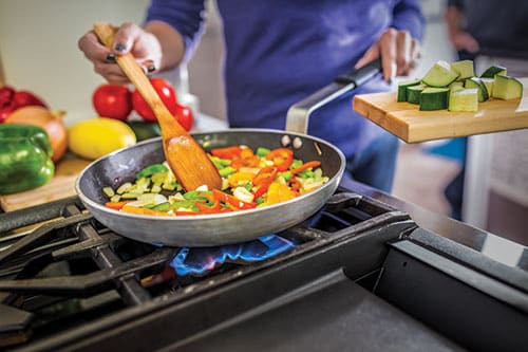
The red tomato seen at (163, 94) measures 69 mm across.
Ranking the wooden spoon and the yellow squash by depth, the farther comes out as the yellow squash.
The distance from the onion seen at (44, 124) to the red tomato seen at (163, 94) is 197 mm.
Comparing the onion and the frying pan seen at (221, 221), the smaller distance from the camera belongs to the frying pan.
